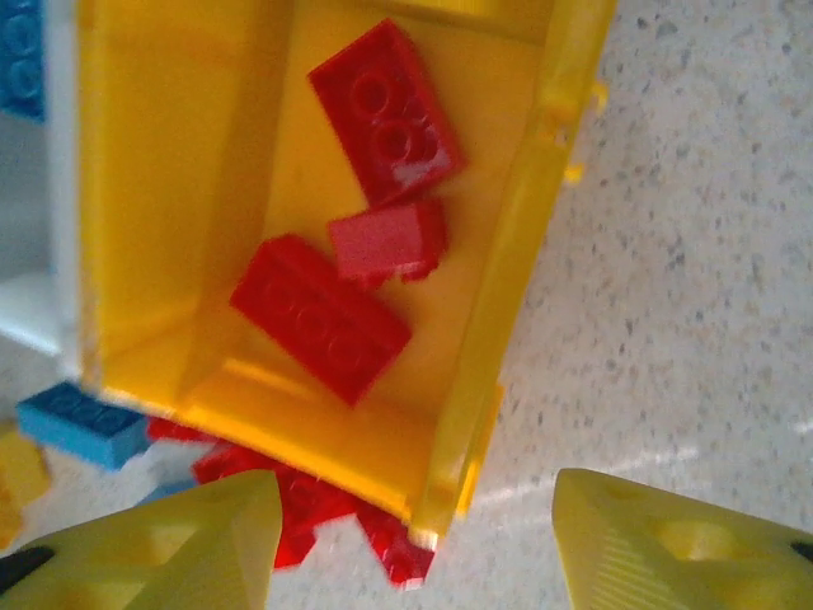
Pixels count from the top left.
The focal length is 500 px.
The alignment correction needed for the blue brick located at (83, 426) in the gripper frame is 0.165 m to the left and 0.089 m down.
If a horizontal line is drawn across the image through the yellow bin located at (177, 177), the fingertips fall below it.
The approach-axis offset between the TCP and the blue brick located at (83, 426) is 0.127 m.
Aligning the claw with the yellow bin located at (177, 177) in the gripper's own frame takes 0.073 m to the left and 0.041 m up.
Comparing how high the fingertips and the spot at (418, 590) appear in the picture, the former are higher.
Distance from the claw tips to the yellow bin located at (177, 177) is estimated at 0.121 m.
